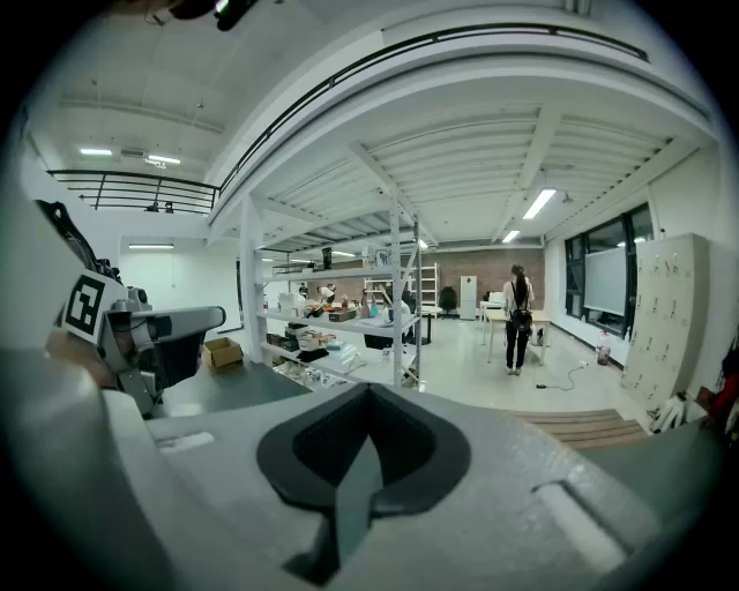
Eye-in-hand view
How far from the camera would you say the spot at pixel (234,195) is?
Answer:
roughly 2.11m
How far from the camera would you say the spot at pixel (233,253) is?
Answer:
roughly 4.29m
How far from the camera would you say the spot at pixel (512,159) is?
Answer:
roughly 1.50m
How far from the camera would you say the spot at pixel (224,275) is?
Answer:
roughly 4.12m
How far from the camera would you say the spot at pixel (361,368) is?
Answer:
roughly 1.44m
